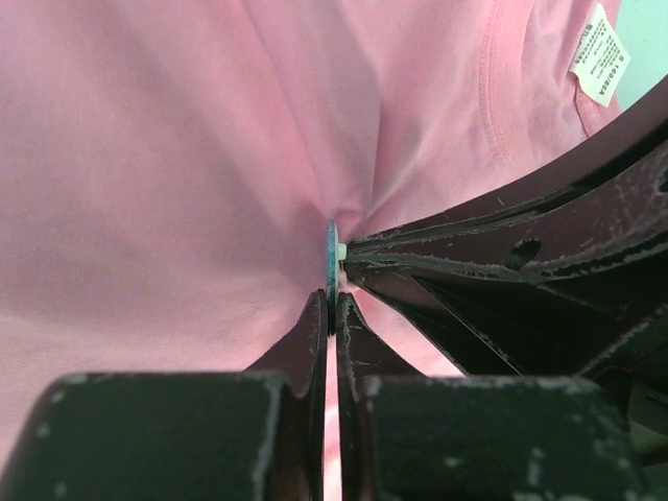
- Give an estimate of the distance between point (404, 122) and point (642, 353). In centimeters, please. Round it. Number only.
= 11
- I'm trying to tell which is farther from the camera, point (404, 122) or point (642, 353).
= point (404, 122)
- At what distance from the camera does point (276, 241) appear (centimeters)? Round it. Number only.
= 15
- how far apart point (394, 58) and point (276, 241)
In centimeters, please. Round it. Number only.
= 8
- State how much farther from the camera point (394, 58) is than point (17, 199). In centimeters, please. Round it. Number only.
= 3
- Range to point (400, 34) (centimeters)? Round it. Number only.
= 15
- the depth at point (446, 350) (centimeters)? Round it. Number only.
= 13
